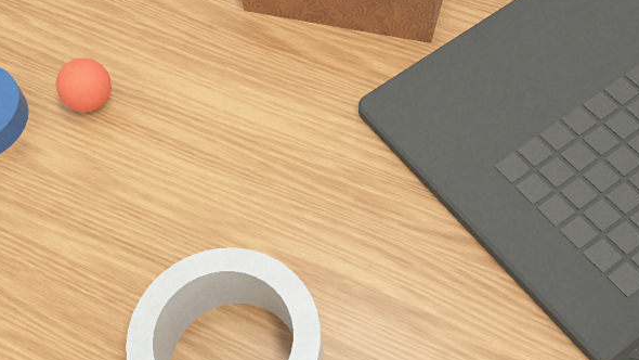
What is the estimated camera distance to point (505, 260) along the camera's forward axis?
19.49 inches

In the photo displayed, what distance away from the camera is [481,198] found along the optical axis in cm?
51.5

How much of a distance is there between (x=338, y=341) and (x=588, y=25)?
0.282m

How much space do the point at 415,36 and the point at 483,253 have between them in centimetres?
17.1

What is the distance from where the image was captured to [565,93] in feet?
1.810

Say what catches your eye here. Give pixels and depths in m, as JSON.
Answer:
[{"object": "ball", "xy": [83, 85], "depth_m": 0.551}]

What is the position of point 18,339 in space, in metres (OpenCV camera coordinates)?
(-0.182, 0.097, 0.496)

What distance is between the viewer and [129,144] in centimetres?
56.4

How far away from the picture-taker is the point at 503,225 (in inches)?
19.91

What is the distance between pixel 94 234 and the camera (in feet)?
1.739

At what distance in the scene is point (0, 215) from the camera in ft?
1.775

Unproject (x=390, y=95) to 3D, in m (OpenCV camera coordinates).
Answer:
(0.047, -0.056, 0.558)

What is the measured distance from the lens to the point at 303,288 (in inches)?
17.80
